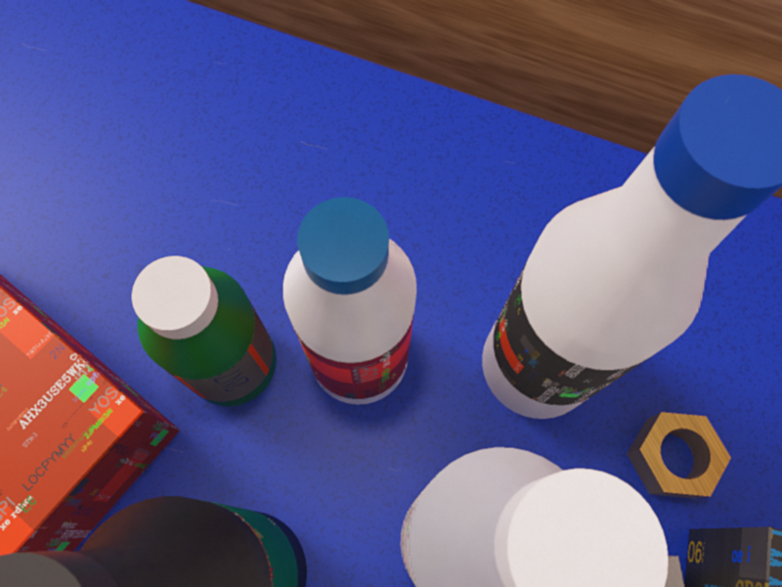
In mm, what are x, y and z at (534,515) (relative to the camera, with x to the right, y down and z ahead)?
(27, 42, 135)

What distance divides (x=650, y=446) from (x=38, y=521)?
280 millimetres

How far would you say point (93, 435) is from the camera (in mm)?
307

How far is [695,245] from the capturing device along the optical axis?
0.619ft

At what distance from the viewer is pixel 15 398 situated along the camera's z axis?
0.31m

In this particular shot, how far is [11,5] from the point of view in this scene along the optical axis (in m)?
0.45

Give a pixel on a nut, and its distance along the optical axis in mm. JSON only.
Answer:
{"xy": [699, 445], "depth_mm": 356}

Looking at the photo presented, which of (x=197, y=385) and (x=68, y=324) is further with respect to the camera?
(x=68, y=324)

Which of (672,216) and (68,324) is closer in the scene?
(672,216)

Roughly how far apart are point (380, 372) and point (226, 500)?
114 mm

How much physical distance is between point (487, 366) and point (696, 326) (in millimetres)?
122

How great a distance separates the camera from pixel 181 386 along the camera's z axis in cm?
37.5

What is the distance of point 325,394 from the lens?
37.4 centimetres

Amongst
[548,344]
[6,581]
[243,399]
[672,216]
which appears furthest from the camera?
[243,399]

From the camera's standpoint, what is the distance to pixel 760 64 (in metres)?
0.44

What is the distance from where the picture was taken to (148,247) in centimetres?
40.1

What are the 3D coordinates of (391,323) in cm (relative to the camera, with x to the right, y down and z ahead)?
(0.0, 1.1, 26.5)

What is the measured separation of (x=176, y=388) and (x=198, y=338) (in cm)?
10.2
